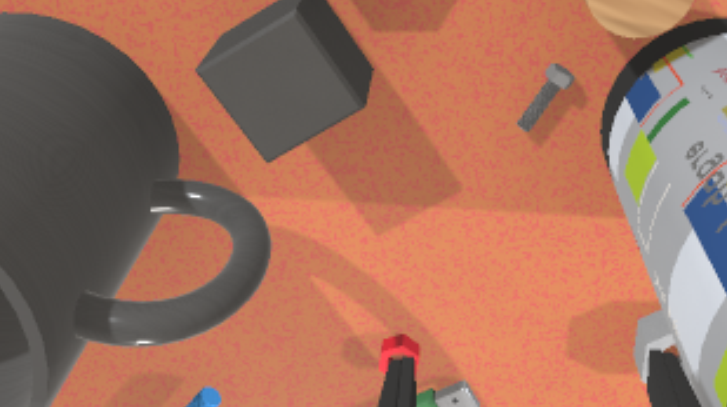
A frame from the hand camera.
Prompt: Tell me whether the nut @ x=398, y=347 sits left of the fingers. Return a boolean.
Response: true

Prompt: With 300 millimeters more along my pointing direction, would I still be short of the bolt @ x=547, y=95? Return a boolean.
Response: false

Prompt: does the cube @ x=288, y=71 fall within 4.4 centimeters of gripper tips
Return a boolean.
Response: false

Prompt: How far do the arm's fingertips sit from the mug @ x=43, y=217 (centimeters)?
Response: 11.0 centimeters

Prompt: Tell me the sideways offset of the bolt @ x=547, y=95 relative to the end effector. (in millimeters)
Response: 12 millimeters to the right

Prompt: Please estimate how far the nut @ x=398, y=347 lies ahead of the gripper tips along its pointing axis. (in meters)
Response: 0.109 meters

